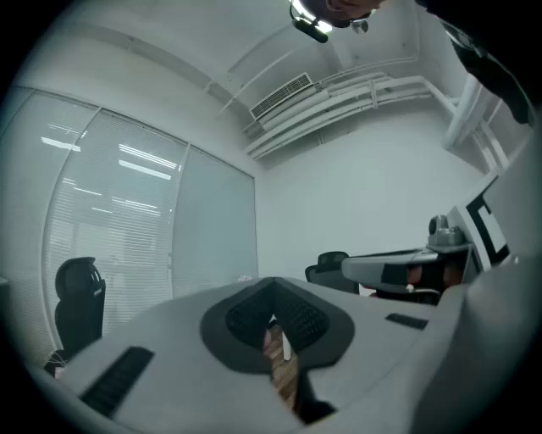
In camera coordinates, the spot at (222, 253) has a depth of 1.237 meters.
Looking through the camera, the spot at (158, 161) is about 0.861 meters away.
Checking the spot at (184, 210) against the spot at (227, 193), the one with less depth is the spot at (184, 210).
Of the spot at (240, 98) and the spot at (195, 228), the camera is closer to the spot at (195, 228).
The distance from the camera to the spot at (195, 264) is 0.996 meters.
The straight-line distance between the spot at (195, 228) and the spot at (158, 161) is 0.700 meters.
